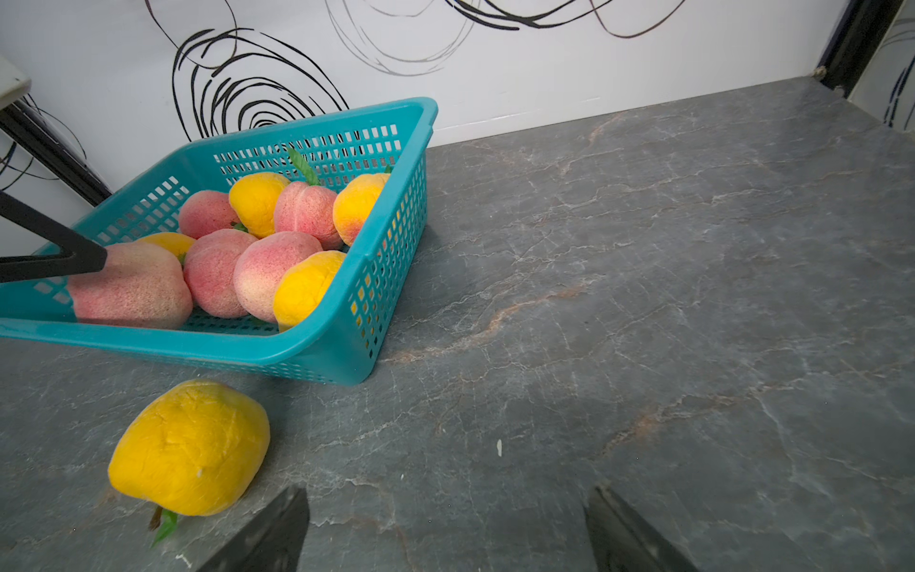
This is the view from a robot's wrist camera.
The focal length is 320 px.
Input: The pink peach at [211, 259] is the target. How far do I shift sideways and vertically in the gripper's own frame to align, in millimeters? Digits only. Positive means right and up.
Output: (-219, -21)
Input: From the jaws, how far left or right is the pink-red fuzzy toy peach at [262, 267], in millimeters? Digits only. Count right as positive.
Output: -153
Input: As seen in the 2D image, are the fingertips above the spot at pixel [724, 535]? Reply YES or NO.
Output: YES
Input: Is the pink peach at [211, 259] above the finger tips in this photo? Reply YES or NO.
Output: YES
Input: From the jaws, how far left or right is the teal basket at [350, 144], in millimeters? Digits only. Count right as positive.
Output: -110
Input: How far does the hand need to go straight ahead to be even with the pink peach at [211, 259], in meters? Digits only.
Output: 0.202
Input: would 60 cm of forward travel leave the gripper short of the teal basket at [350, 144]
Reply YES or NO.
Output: NO
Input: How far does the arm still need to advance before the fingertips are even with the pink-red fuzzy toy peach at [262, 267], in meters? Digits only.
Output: 0.168
